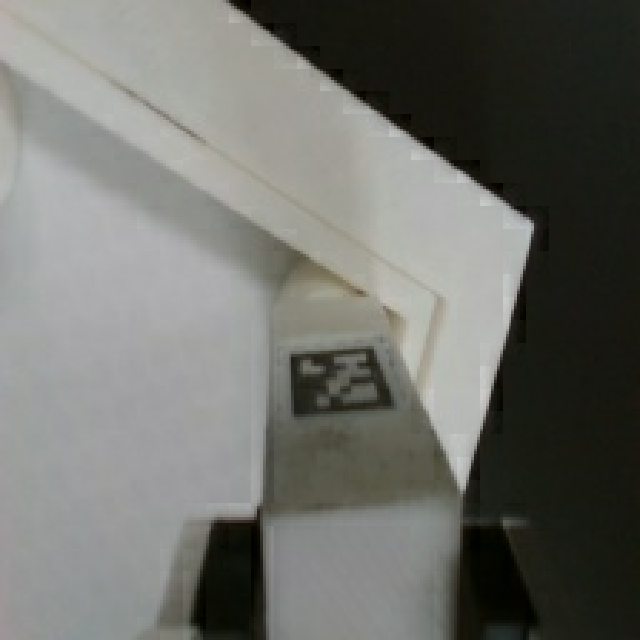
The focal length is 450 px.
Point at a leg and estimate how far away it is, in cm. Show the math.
Pixel: (350, 430)
Edges: (267, 460), (444, 460)
Size in pixels = 444 - 267 = 177 px
Actual size ~ 2.7 cm
Distance from the camera = focal length * actual size / size in pixels = 450 * 2.7 / 177 = 6.9 cm
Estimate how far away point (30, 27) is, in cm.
11.1
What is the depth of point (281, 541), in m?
0.06
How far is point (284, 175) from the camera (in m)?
0.12
